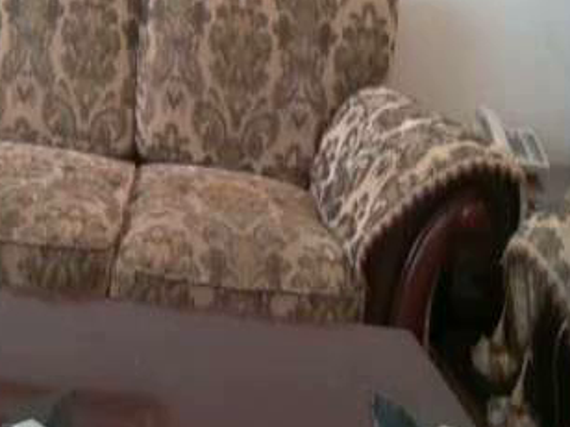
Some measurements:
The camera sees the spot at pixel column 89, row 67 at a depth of 1.72 metres.
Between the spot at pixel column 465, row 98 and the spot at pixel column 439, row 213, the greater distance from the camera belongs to the spot at pixel column 465, row 98.
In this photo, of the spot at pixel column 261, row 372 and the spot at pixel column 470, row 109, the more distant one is the spot at pixel column 470, row 109.
